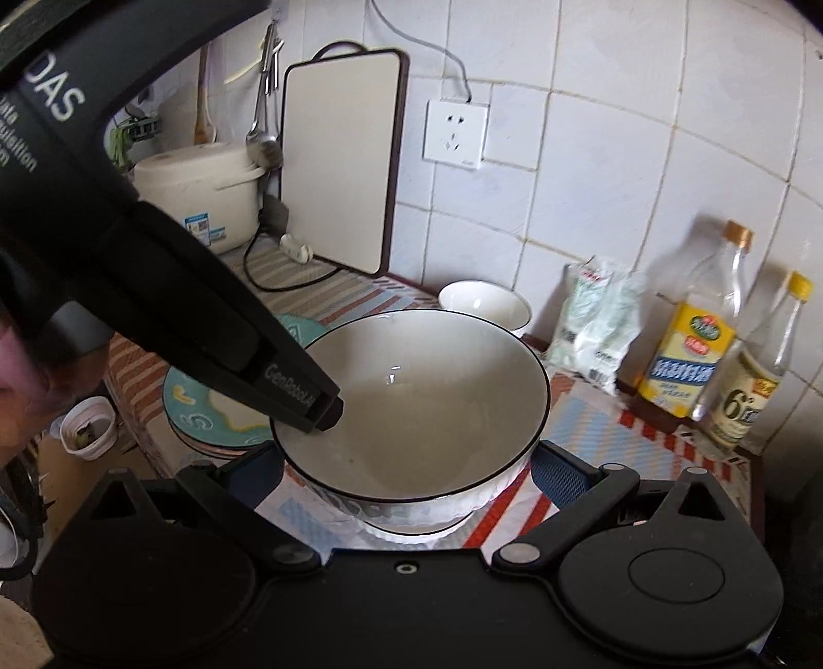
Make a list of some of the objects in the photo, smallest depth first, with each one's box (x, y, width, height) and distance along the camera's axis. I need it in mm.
1. bottle with yellow label: [637, 220, 116, 199]; 312 mm
2. teal plate: [163, 314, 165, 135]; 337 mm
3. white plastic bag: [546, 256, 101, 139]; 421 mm
4. white wall socket: [423, 100, 65, 69]; 444 mm
5. white cutting board: [280, 50, 128, 226]; 509 mm
6. white rice cooker: [134, 143, 130, 111]; 569 mm
7. metal ladle: [246, 21, 38, 150]; 577 mm

